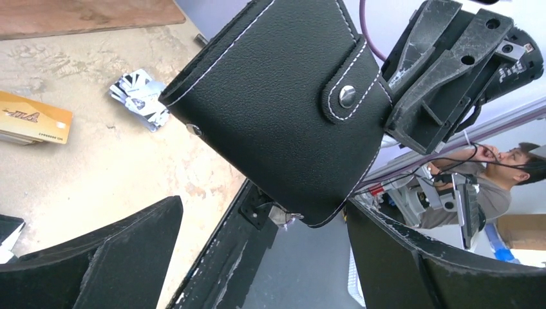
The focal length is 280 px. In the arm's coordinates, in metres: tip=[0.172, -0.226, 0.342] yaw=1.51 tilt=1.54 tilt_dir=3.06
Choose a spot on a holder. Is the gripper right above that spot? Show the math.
Holder: pixel (283, 109)
Where the gripper would land: (262, 202)
Gap right in the image ≈ -0.040 m (as if seen from straight overhead; perspective puts the point's pixel right of the landing spot)
Gap up in the image ≈ -0.001 m
Image right, in the arm's axes = (cos(yaw), sin(yaw)) = (cos(1.51), sin(1.51)) = (0.061, 0.998)
Image up, in the arm's axes = (-sin(yaw), cos(yaw)) = (-0.998, 0.061)
Move = gap right × image right + gap up × image up = -0.040 × (0.061, 0.998) + (-0.001) × (-0.998, 0.061) = (-0.001, -0.040) m
Goal = tip + move = (0.172, -0.226) + (-0.001, -0.040) = (0.171, -0.266) m
Distance to move = √((-0.001)² + (-0.040)²) = 0.040 m
Lined up (within 0.02 m)? 0.040 ≥ 0.02, so no
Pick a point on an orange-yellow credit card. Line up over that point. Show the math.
Orange-yellow credit card: pixel (32, 119)
Where the gripper would land: (262, 202)
Gap right in the image ≈ -0.135 m
Gap up in the image ≈ 0.186 m
Image right, in the arm's axes = (cos(yaw), sin(yaw)) = (cos(1.51), sin(1.51)) = (0.061, 0.998)
Image up, in the arm's axes = (-sin(yaw), cos(yaw)) = (-0.998, 0.061)
Move = gap right × image right + gap up × image up = -0.135 × (0.061, 0.998) + 0.186 × (-0.998, 0.061) = (-0.194, -0.123) m
Goal = tip + move = (0.172, -0.226) + (-0.194, -0.123) = (-0.022, -0.349) m
Distance to move = √((-0.194)² + (-0.123)²) = 0.230 m
Lined up before moving (within 0.02 m)? 0.230 ≥ 0.02, so no
